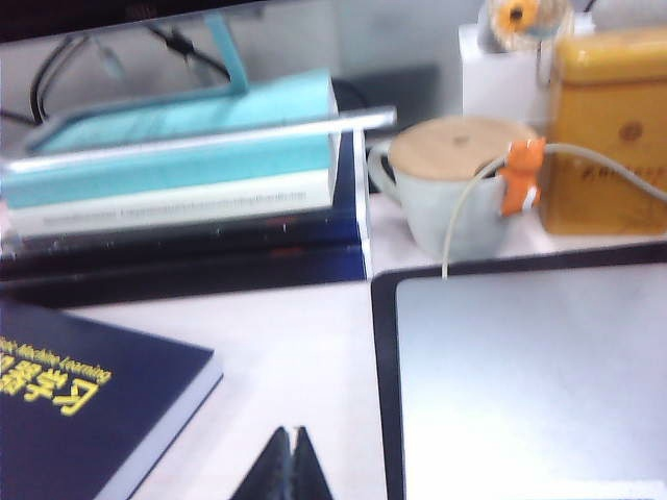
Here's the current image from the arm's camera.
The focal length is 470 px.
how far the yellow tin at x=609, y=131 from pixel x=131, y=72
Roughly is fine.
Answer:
434 millimeters
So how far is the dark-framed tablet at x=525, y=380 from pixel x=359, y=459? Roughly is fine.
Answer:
89 millimeters
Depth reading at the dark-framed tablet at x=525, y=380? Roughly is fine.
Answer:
226 millimeters
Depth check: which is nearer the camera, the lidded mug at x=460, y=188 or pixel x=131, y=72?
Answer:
the lidded mug at x=460, y=188
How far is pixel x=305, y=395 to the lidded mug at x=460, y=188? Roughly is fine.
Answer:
157 millimeters
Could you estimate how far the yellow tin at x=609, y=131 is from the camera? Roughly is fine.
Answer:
304 millimeters
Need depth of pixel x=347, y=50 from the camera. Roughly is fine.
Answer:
518 millimeters
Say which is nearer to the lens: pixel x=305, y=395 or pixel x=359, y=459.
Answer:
pixel x=359, y=459
